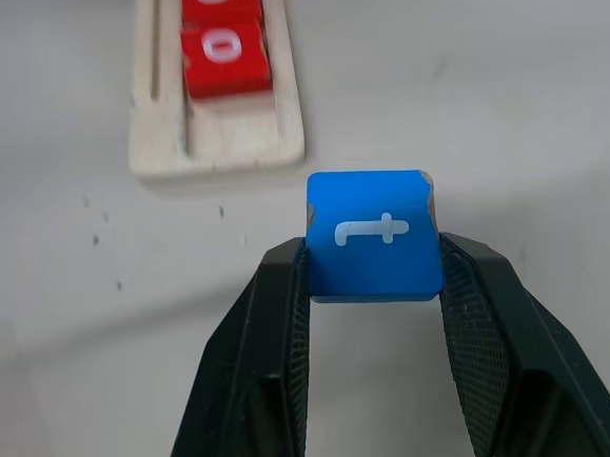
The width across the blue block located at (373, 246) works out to 3.1 cm.
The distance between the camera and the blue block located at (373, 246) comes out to 9.7 cm.
